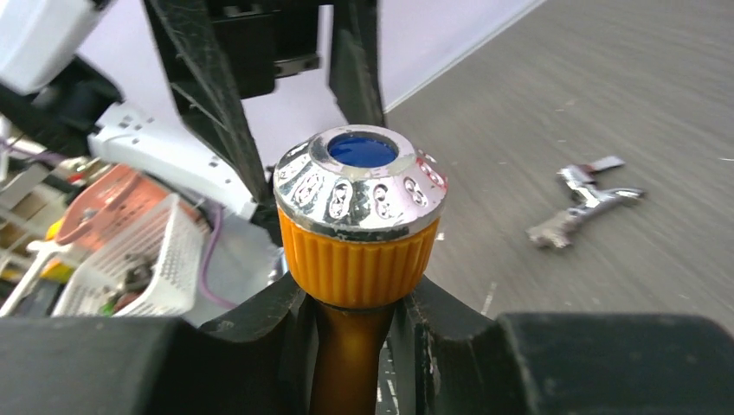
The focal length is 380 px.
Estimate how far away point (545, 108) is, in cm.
50.0
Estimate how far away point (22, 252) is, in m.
3.66
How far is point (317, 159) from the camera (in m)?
0.08
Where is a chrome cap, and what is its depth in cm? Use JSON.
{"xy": [360, 194], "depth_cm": 7.4}
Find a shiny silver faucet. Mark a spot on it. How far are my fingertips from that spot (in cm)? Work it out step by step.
Where the fingertips would meet: at (354, 257), depth ~ 14.9 cm
Shiny silver faucet: at (597, 201), depth ~ 37.6 cm
Forward = object depth - fingertip depth = 37.6 - 14.9 = 22.7 cm
Right of the fingertips ~ 24.1 cm
Down from the fingertips ~ -2.9 cm
Total distance = sqrt(forward**2 + right**2 + down**2) = sqrt(22.7**2 + 24.1**2 + (-2.9)**2) = 33.2 cm
